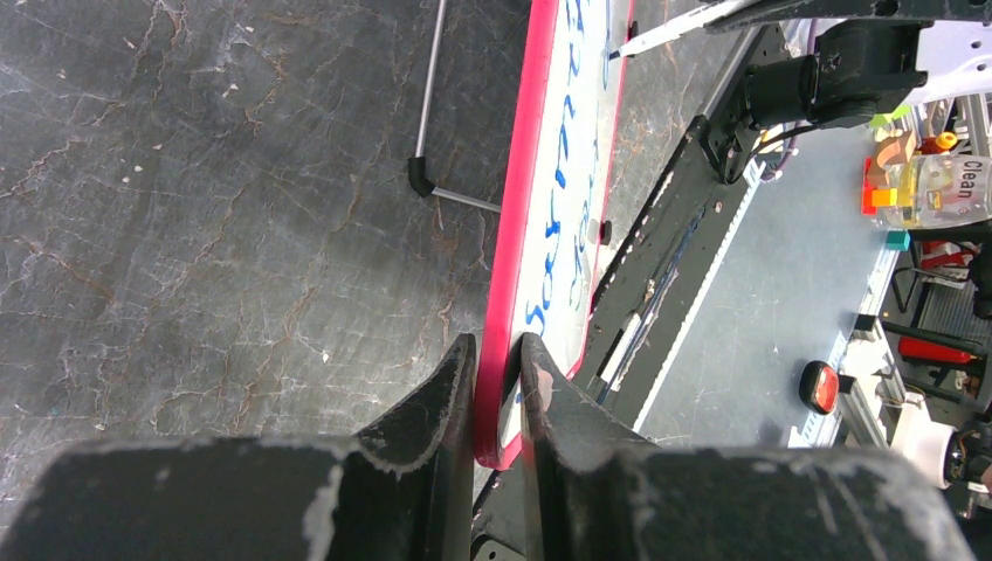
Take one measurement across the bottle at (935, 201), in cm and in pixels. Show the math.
Physical span: about 11.5 cm
Edges: (935, 154), (935, 228)
Span in the image = 228 - 154 = 74 px
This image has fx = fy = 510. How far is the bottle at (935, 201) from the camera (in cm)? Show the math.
Depth = focal length * physical span / span in the image = 510 * 11.5 / 74 = 79.3 cm
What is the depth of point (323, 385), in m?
0.295
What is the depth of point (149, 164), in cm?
23.6
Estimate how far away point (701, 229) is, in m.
0.513
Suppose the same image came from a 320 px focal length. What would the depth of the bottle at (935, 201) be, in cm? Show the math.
Depth = focal length * physical span / span in the image = 320 * 11.5 / 74 = 49.7 cm
